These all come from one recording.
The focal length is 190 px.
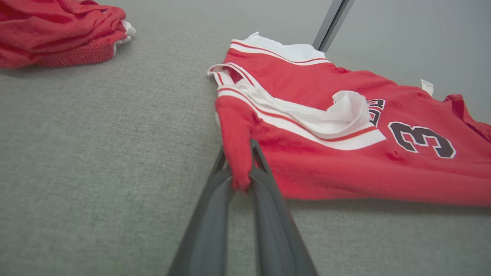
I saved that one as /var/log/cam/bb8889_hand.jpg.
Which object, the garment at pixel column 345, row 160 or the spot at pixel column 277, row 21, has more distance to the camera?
the spot at pixel column 277, row 21
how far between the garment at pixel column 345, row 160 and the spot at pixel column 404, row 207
83 mm
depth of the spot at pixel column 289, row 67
252 mm
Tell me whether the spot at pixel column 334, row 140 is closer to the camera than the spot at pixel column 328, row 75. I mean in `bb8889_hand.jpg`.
yep
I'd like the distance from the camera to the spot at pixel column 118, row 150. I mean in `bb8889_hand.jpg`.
136 mm
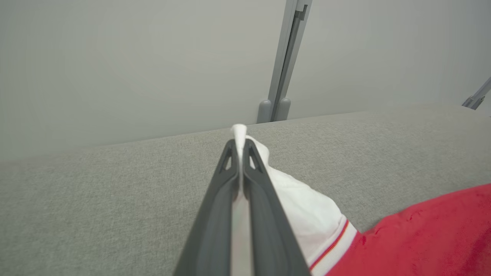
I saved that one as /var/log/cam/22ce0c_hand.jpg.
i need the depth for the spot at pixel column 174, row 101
510 mm
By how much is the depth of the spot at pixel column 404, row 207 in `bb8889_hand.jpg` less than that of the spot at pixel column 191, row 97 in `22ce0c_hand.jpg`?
356 mm
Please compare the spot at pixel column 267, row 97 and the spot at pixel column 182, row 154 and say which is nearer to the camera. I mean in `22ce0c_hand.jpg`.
the spot at pixel column 182, row 154
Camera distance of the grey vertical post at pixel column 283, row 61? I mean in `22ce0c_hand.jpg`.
503 mm
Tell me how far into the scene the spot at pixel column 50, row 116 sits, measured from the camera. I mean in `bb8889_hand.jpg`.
142 mm
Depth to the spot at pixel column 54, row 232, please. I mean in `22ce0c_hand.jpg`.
152 mm
